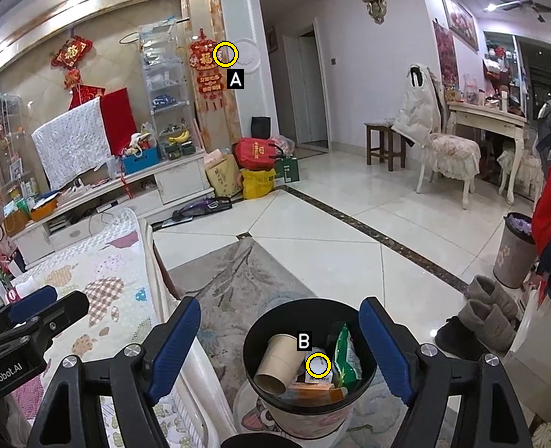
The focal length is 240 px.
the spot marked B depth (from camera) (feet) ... 1
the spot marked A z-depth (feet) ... 6
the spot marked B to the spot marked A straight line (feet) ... 8
